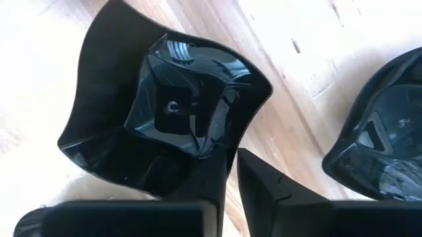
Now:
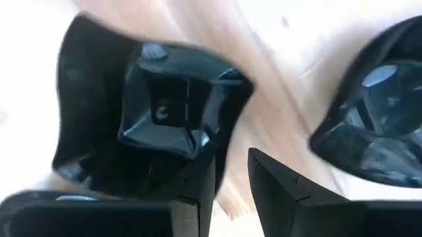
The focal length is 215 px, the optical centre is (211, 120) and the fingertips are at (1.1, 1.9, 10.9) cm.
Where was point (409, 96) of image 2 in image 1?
[419, 119]
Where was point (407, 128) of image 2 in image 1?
[419, 150]
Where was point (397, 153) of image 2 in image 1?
[412, 176]
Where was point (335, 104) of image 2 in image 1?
[349, 126]
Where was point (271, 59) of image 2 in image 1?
[283, 81]
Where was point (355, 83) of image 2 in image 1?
[367, 104]
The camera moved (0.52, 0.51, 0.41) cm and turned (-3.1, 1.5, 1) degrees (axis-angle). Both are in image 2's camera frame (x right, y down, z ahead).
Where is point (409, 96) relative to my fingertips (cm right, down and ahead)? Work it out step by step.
Match in image 1: (419, 119)
Lens distortion: small
Corrected for the turn = (419, 119) rotated by (3.1, -1.5, -1) degrees = (409, 104)
Disparity in y = 104 - 96 = 8 px, too small to triangulate
Estimated depth ~ 10.2 cm
Right of the camera = (x - centre x) * depth / focal length = (409 - 211) * 10.2 / 215 = 9.4 cm
Down from the camera = (y - centre y) * depth / focal length = (96 - 120) * 10.2 / 215 = -1.1 cm
From the fingertips = (right, down, depth) - fingertips = (9.4, -1.1, 10.2) - (1.1, 1.9, 10.9) = (8.3, -3.0, -0.7) cm
Would the fingertips close on that exact spot? no
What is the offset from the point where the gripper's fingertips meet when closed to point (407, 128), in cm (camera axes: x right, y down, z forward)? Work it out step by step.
Match in image 1: (419, 150)
Lens distortion: small
Corrected for the turn = (419, 150) rotated by (3.1, -1.5, -1) degrees = (408, 134)
Disparity in y = 134 - 128 = 6 px, too small to triangulate
Estimated depth ~ 10.6 cm
Right of the camera = (x - centre x) * depth / focal length = (407 - 211) * 10.6 / 215 = 9.7 cm
Down from the camera = (y - centre y) * depth / focal length = (128 - 120) * 10.6 / 215 = 0.4 cm
From the fingertips = (right, down, depth) - fingertips = (9.7, 0.4, 10.6) - (1.1, 1.9, 10.9) = (8.6, -1.5, -0.3) cm
Would the fingertips close on that exact spot? no
